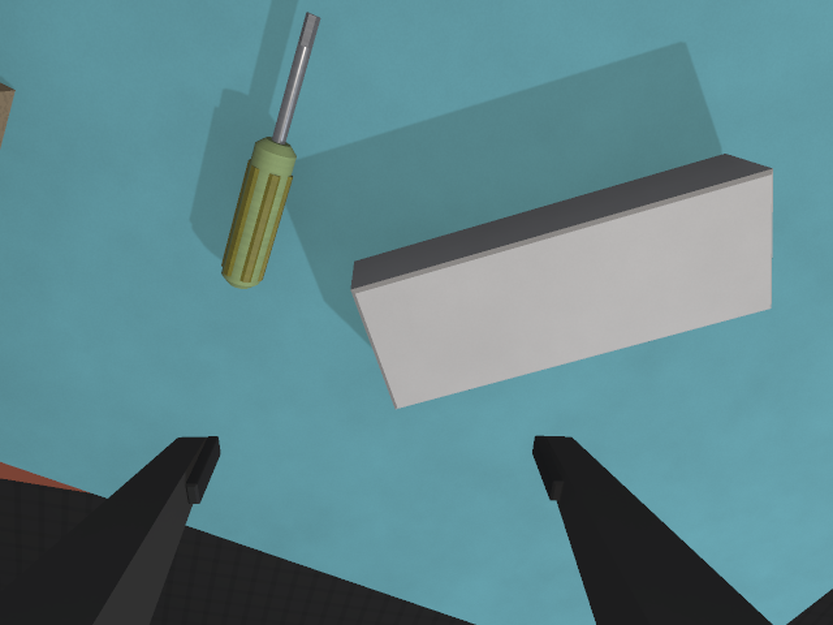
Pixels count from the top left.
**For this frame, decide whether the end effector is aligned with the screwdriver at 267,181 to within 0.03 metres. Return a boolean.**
False

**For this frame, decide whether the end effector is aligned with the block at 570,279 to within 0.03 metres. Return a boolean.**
False

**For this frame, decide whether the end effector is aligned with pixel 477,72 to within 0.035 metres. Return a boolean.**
False

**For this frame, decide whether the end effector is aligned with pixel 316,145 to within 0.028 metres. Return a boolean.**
False

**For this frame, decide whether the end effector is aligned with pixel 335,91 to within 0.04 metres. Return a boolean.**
False

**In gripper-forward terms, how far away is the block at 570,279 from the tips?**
3.0 inches

